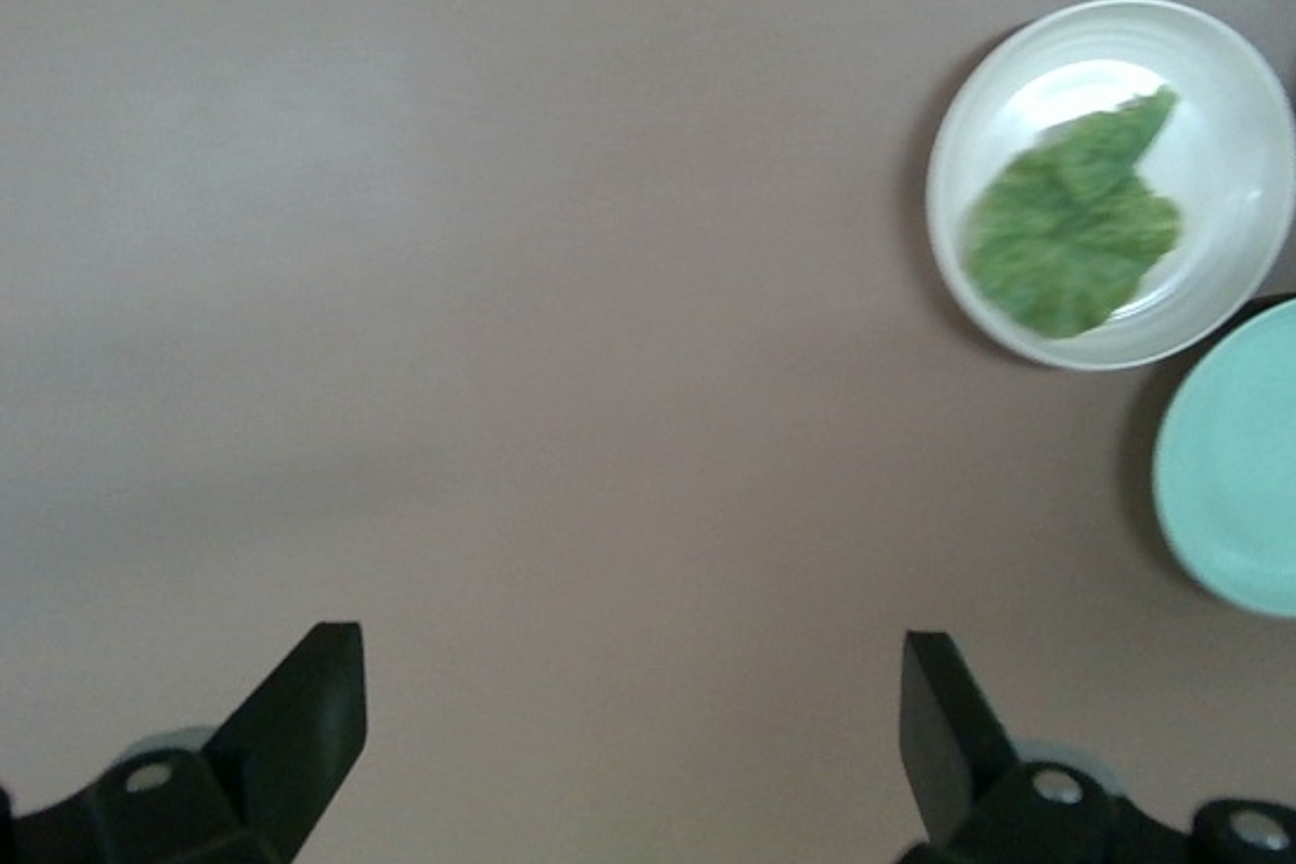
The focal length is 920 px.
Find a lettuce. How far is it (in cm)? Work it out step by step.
Pixel: (1075, 220)
Endpoints: (1034, 149), (1151, 265)
Apparent size = √((1151 − 1034)² + (265 − 149)²) = 165 px
Physical size ≈ 9.3 cm
Depth = focal length × physical size / apparent size = 920 × 9.3 / 165 = 51.9 cm
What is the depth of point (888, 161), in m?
0.508
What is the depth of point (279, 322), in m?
0.521
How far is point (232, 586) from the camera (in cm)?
55.4
